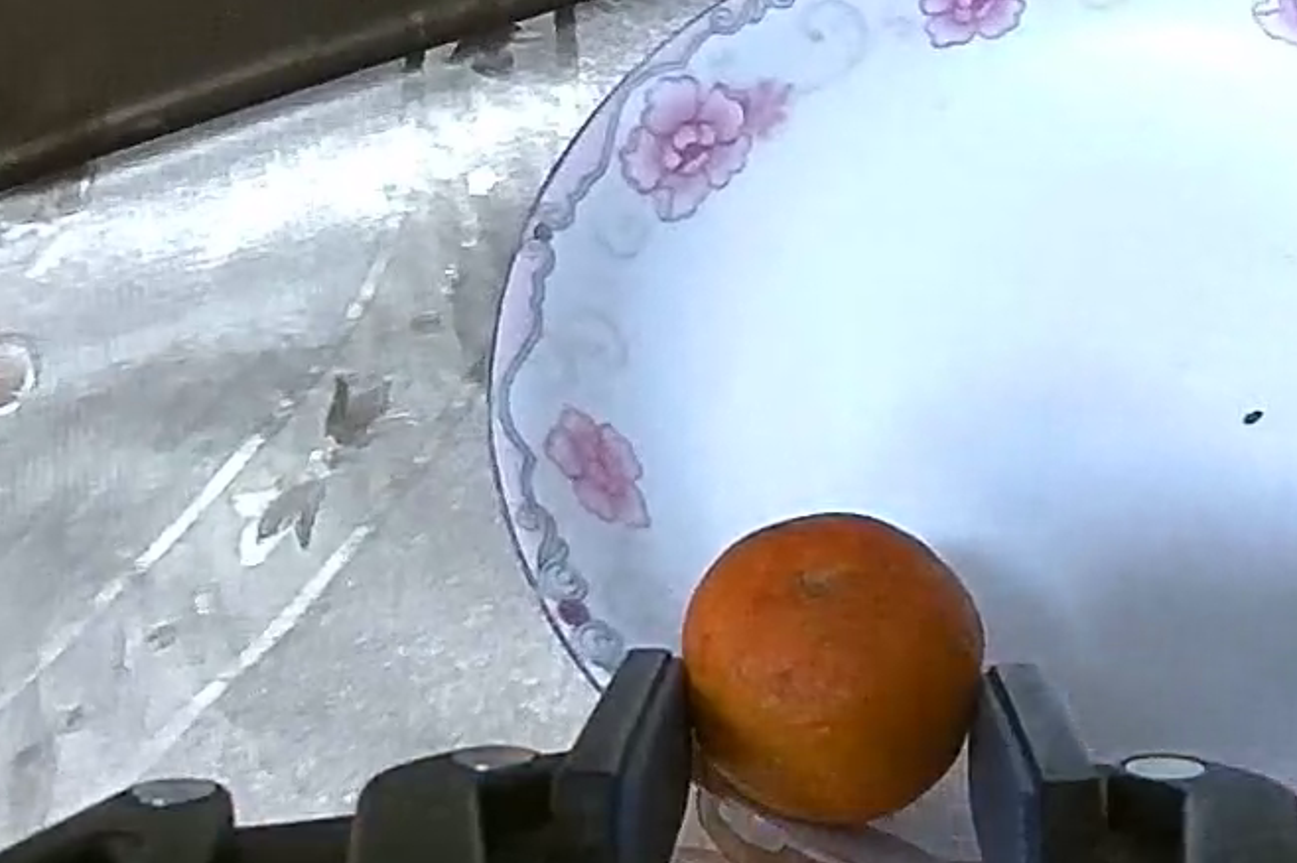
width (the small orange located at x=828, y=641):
29 mm
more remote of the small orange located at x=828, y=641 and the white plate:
The white plate
